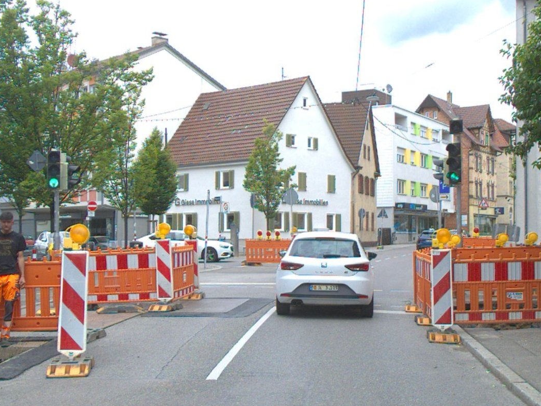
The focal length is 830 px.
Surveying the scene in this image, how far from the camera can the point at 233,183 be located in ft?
171

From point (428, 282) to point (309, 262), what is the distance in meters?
2.09

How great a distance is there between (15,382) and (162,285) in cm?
682

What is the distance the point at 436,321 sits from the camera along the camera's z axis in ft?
38.6

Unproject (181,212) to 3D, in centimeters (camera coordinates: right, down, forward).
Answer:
(-591, 60, 5556)

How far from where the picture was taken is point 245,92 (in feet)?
191

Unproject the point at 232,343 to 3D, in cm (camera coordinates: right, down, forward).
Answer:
(-50, 178, 1103)

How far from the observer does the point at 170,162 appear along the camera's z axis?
158 feet

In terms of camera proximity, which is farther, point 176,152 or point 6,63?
point 176,152

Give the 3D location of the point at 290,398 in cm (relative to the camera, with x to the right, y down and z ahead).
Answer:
(17, 168, 746)

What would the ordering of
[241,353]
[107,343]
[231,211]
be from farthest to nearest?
[231,211] → [107,343] → [241,353]

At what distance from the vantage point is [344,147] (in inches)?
2543

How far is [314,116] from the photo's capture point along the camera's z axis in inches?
2169

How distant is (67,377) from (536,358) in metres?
5.29

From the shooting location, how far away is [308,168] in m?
54.6

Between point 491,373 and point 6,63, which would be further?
point 6,63

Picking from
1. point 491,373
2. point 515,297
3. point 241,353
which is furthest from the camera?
point 515,297

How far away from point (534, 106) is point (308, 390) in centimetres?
680

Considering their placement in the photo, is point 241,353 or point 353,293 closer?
point 241,353

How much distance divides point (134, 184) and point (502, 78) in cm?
2148

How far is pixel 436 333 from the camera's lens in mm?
11799

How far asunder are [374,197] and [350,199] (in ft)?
41.3

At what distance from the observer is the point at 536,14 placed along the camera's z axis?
11.3m
